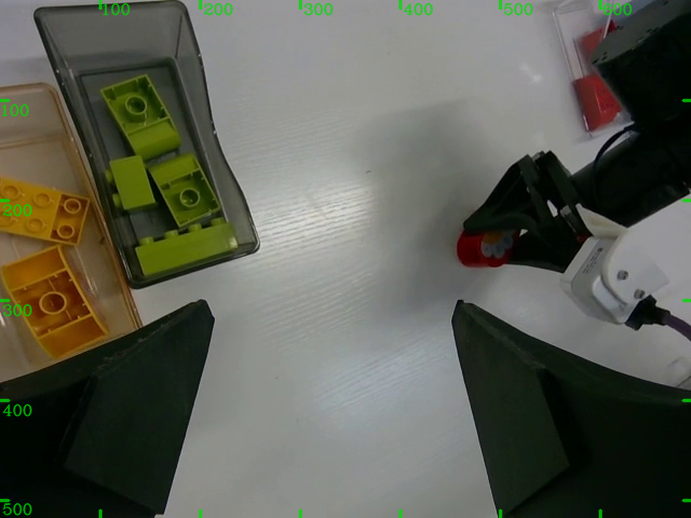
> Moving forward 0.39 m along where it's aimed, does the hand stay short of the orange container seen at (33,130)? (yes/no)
no
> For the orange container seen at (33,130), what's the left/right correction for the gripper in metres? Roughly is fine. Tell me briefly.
Around 0.20 m to the left.
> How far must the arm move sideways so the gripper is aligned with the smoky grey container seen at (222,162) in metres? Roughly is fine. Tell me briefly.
I'd say 0.08 m to the left.
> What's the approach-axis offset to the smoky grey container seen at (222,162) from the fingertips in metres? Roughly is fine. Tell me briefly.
Estimated 0.15 m.
